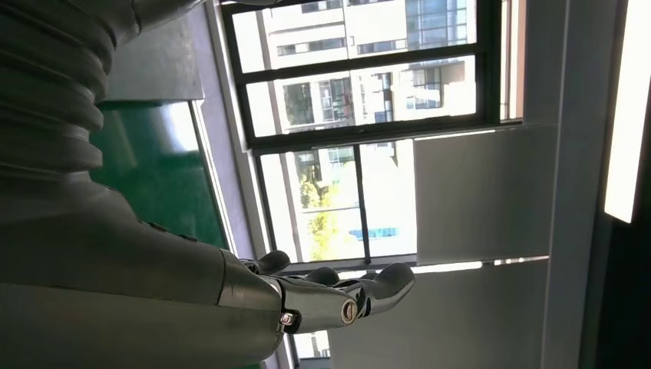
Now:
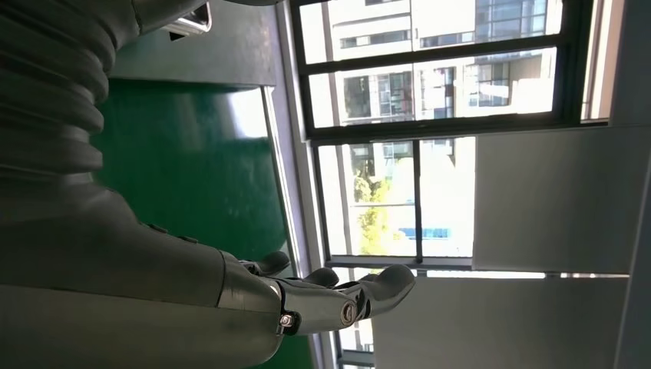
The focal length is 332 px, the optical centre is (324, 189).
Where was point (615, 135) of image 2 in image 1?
[529, 134]
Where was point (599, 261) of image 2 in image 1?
[523, 246]
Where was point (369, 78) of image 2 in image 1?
[310, 85]
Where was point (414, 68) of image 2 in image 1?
[352, 74]
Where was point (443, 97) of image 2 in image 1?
[382, 101]
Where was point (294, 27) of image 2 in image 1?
[227, 35]
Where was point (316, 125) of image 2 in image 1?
[257, 134]
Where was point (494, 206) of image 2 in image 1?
[432, 203]
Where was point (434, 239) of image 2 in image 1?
[384, 238]
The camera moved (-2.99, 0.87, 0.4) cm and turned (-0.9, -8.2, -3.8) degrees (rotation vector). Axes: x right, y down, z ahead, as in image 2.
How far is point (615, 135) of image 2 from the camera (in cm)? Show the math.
Same point in image 1: (529, 134)
Lens distortion: small
With the camera's turn undone = (529, 134) rotated by (0.9, 8.2, 3.8) degrees = (606, 139)
Disparity in x = 606 - 615 = -9 px, too small to triangulate
Depth by eye: about 106.3 cm
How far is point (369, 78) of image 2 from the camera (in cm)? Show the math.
Same point in image 1: (310, 85)
Lens distortion: small
With the camera's turn undone = (310, 85) rotated by (0.9, 8.2, 3.8) degrees = (365, 80)
Disparity in x = 365 - 369 = -4 px, too small to triangulate
Depth by eye: about 134.5 cm
